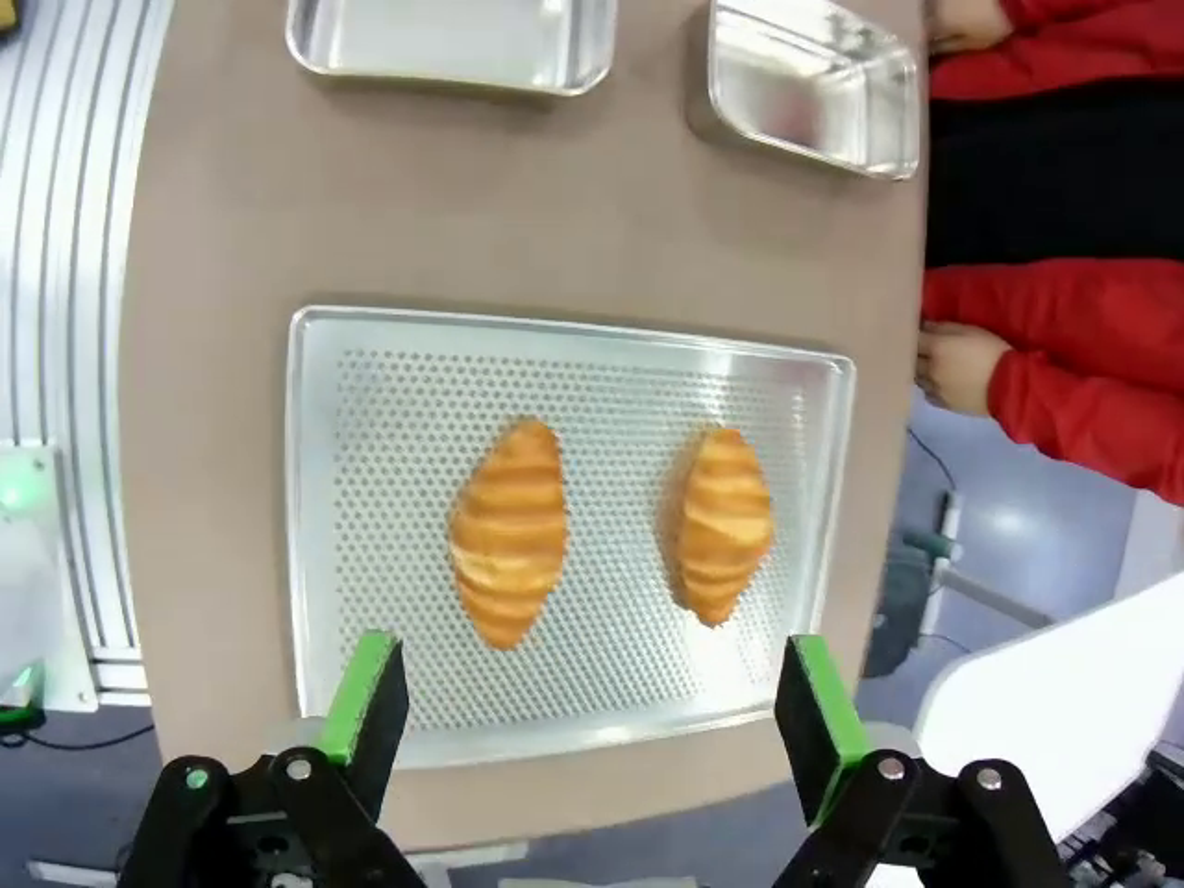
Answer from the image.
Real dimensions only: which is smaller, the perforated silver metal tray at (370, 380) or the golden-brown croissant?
the golden-brown croissant
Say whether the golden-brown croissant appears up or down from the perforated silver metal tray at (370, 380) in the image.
down
